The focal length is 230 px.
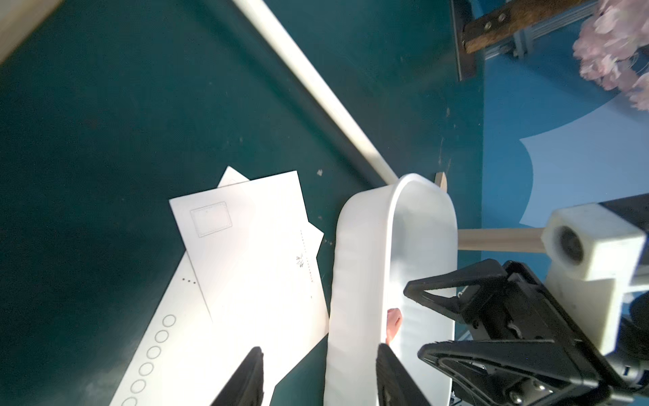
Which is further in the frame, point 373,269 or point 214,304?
point 373,269

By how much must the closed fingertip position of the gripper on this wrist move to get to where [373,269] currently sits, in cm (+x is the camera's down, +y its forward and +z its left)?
(-1.4, 7.1, -3.8)

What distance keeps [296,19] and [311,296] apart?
0.21m

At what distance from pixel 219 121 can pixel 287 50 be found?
0.06 metres

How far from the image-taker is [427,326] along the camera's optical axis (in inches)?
10.84

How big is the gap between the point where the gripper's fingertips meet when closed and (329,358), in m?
0.12

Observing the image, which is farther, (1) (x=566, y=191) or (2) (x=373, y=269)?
(1) (x=566, y=191)

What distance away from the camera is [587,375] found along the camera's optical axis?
0.397 ft

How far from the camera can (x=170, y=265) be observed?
12.5 centimetres

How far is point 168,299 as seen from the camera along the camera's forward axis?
125 mm

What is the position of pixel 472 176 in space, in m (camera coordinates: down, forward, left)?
(-0.085, 0.536, -0.356)

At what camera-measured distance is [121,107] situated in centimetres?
11.0

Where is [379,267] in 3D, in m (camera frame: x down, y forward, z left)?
(0.035, 0.162, -0.042)

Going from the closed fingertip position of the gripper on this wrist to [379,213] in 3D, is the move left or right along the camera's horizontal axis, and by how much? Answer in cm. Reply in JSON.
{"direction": "right", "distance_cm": 4.4}

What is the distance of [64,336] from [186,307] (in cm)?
4.8

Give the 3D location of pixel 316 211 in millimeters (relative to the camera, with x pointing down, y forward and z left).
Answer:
(-2, 198, 4)

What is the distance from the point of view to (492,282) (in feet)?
0.59

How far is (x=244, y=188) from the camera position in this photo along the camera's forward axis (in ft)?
0.50

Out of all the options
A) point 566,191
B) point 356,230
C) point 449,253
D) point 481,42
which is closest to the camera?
point 356,230

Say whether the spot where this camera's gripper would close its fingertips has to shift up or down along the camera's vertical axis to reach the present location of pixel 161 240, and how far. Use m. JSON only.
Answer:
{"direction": "up", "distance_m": 0.038}

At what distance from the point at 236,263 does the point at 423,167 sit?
0.31 m

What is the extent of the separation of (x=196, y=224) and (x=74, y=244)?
0.05 metres

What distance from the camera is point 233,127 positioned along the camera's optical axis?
147mm

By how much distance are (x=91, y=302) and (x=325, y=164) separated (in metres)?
0.17

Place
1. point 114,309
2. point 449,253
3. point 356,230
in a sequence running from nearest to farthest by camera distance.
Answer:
point 114,309 → point 356,230 → point 449,253

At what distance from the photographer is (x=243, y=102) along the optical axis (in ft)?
0.50

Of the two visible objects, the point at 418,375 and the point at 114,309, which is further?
the point at 418,375
